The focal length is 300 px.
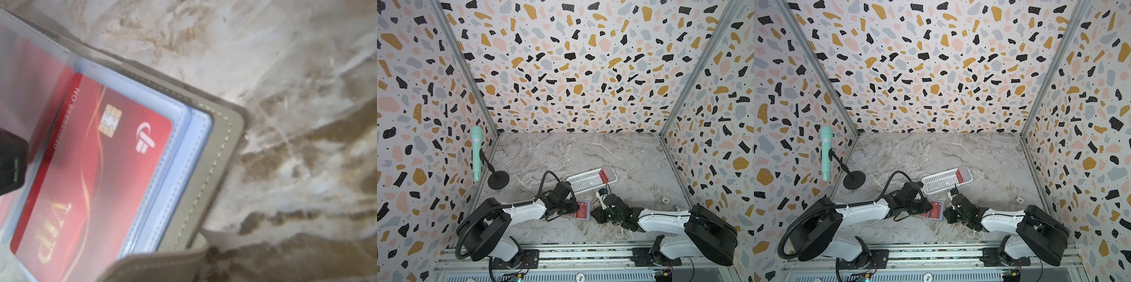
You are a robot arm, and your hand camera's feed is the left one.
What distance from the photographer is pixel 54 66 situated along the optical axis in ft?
0.417

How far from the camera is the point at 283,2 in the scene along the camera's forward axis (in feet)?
0.350

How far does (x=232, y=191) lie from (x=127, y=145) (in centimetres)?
4.2

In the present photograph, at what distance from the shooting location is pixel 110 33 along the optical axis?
13.7cm

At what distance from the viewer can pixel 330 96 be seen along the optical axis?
9.8 centimetres

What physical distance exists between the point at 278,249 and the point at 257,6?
0.078m

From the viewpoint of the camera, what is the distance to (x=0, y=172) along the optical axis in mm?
107

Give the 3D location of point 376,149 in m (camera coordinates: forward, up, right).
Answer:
(0.091, -0.002, 0.052)

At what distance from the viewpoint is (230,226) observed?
0.341ft

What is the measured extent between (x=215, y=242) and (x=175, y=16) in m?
0.084

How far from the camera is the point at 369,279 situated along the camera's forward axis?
8.8 cm

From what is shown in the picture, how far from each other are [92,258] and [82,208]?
0.063 feet

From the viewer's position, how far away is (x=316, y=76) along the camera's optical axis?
0.327 feet

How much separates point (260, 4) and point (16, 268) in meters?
0.160

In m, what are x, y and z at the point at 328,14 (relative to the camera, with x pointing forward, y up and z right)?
(0.101, 0.037, 0.043)

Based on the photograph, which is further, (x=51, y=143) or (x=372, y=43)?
(x=51, y=143)

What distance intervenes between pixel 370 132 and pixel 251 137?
0.033 m

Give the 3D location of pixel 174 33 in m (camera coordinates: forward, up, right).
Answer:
(0.123, 0.041, -0.007)

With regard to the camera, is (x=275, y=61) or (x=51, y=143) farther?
(x=51, y=143)

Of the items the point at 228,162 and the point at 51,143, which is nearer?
the point at 228,162

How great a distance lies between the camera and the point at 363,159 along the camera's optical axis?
92 mm
